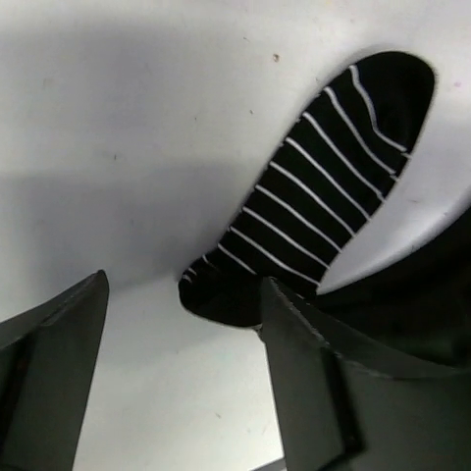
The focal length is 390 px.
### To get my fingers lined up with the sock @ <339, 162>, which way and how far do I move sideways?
Right: 3 in.

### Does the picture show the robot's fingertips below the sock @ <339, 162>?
Yes.

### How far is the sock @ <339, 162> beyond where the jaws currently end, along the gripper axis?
3 in.

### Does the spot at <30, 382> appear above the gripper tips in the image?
No.

